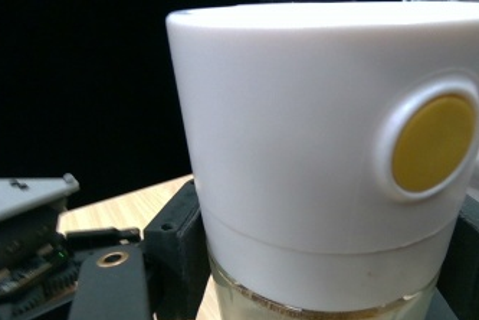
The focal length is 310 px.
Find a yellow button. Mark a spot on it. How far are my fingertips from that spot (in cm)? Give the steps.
Where the fingertips would meet: pixel (310, 191), depth ~ 11.2 cm
Yellow button: pixel (438, 133), depth ~ 4.1 cm
Ahead = object depth - fingertip depth = 4.1 - 11.2 = -7.1 cm
Right of the fingertips ~ 1.1 cm
Down from the fingertips ~ -1.2 cm
Distance = sqrt(ahead**2 + right**2 + down**2) = sqrt((-7.1)**2 + 1.1**2 + (-1.2)**2) = 7.3 cm
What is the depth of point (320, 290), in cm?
5.1
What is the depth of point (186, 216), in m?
0.07
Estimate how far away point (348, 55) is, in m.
0.04
